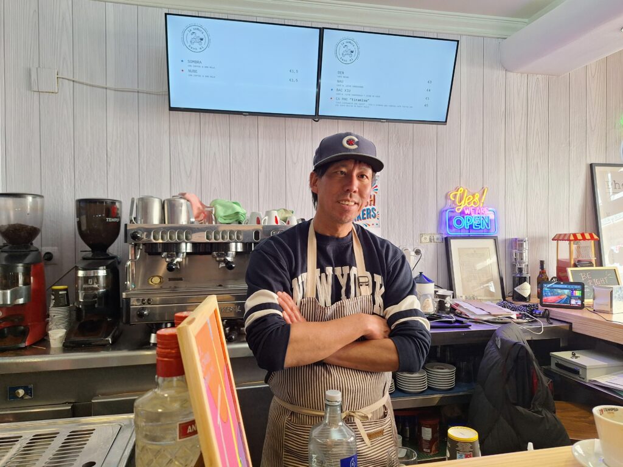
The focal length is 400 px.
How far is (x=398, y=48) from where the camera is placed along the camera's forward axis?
280cm

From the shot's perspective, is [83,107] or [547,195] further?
[547,195]

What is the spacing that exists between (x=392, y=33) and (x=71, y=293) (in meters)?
2.84

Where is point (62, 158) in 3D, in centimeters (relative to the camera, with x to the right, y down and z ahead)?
(-159, -48, 253)

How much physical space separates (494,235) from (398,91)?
1355 millimetres

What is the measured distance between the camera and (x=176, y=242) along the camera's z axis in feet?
6.69

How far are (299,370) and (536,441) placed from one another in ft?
4.29

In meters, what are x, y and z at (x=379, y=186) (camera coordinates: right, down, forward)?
(0.51, -0.35, 2.99)

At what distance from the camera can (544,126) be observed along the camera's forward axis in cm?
325

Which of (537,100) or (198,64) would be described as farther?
(537,100)

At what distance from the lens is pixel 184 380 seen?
536mm

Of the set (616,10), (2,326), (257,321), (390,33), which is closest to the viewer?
(257,321)

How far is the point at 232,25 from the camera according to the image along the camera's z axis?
254 centimetres

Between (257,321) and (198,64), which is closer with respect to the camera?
(257,321)

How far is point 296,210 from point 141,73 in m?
1.38

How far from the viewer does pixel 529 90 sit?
10.6 feet

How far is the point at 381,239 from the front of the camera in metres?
1.53

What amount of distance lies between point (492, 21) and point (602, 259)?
2103 millimetres

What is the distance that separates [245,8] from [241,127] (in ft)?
2.66

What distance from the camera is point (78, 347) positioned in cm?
195

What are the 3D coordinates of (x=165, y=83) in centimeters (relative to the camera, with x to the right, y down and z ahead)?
(-98, -101, 268)

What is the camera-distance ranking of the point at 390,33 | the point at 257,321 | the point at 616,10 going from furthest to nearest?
the point at 390,33 → the point at 616,10 → the point at 257,321

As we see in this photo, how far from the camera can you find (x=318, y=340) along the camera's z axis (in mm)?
1276
